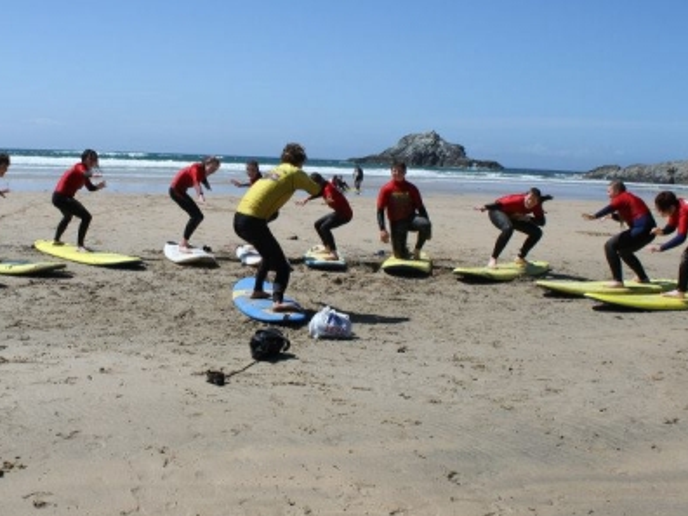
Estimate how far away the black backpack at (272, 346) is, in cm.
664.1
